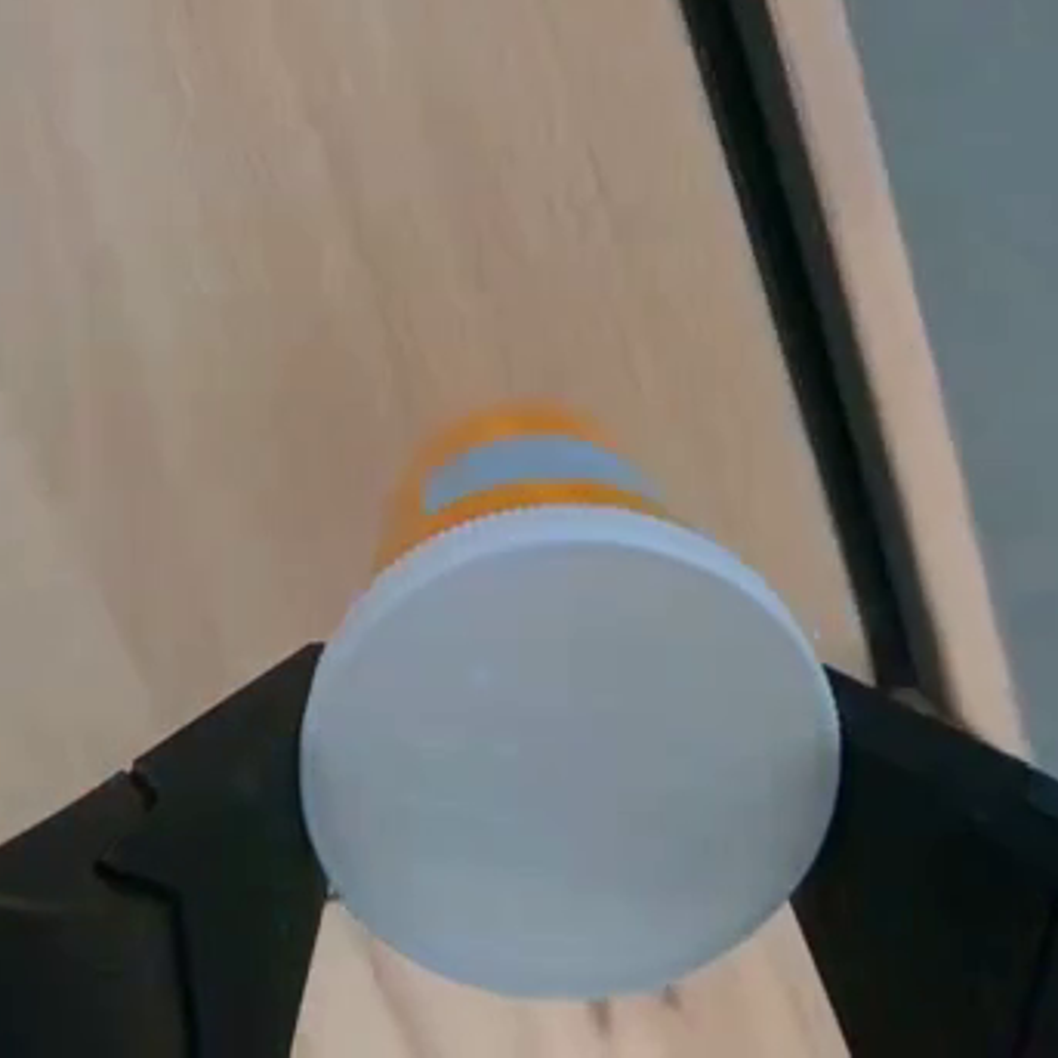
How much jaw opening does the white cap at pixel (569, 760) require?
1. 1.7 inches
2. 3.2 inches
1
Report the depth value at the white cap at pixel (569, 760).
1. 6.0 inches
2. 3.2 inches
2
